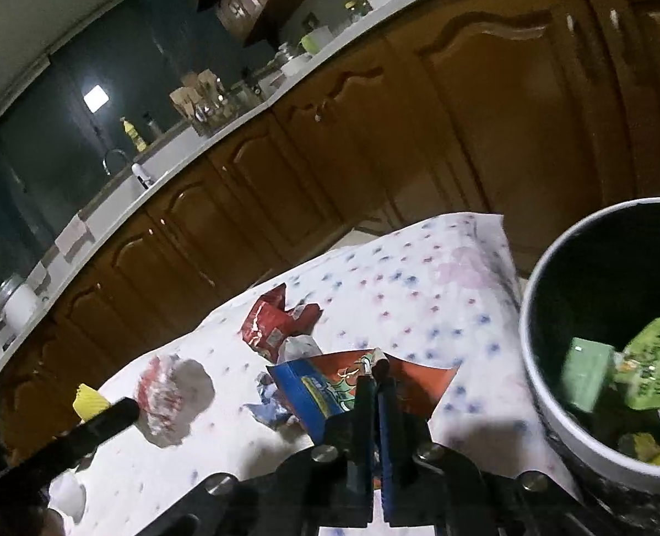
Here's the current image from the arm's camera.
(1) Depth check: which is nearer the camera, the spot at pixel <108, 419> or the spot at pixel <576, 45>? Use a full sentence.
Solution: Comparing the spot at pixel <108, 419> with the spot at pixel <576, 45>, the nearer to the camera is the spot at pixel <108, 419>.
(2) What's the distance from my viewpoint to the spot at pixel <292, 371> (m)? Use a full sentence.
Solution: In this image, the depth of the spot at pixel <292, 371> is roughly 0.14 meters.
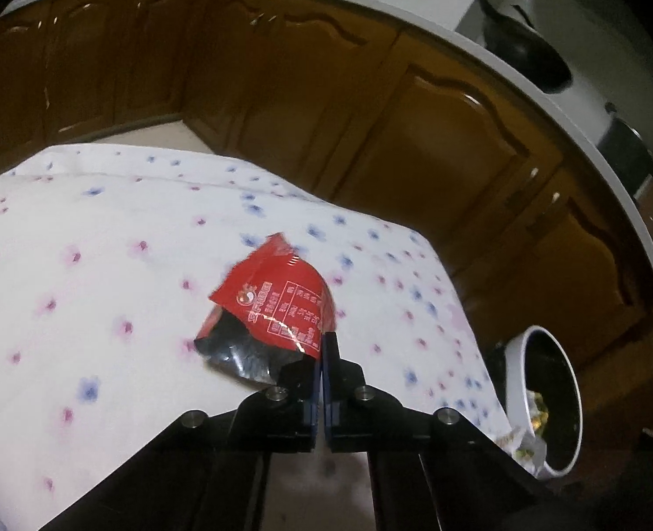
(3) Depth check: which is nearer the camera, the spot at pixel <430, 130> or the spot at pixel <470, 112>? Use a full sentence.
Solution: Comparing the spot at pixel <430, 130> with the spot at pixel <470, 112>, the nearer to the camera is the spot at pixel <470, 112>.
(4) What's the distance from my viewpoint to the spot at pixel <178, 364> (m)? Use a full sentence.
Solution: In this image, the depth of the spot at pixel <178, 364> is roughly 0.12 meters.
